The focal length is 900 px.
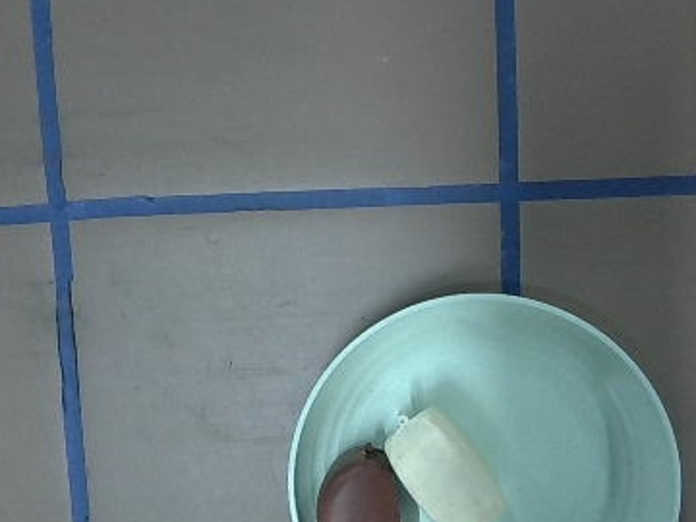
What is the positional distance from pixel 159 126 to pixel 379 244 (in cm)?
13.3

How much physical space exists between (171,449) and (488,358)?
0.181 meters

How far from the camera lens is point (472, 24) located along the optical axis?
1.504ft

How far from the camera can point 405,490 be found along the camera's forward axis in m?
0.484

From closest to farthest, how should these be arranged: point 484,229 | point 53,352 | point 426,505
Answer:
point 426,505 → point 484,229 → point 53,352

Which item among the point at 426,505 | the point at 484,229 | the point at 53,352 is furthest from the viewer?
the point at 53,352

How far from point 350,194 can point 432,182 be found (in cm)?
4.3

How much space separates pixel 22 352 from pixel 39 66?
156 millimetres

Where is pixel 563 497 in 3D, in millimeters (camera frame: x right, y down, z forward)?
(116, 127, 477)

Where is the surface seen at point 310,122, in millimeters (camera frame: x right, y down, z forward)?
(-20, -73, 472)

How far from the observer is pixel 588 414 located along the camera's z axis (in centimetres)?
47.0

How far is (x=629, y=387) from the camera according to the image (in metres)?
0.452

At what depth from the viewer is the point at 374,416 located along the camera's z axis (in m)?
0.482

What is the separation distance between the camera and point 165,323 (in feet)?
1.614

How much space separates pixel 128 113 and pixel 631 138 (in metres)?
0.264

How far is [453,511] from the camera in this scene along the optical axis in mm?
437

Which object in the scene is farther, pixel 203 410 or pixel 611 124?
pixel 203 410

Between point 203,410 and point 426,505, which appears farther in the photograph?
point 203,410

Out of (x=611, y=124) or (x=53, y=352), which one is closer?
(x=611, y=124)

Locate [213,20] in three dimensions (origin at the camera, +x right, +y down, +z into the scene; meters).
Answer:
(-0.070, -0.126, 0.471)

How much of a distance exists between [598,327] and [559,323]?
0.107ft

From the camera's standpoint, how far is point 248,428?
1.620 feet

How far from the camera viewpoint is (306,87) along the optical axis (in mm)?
470
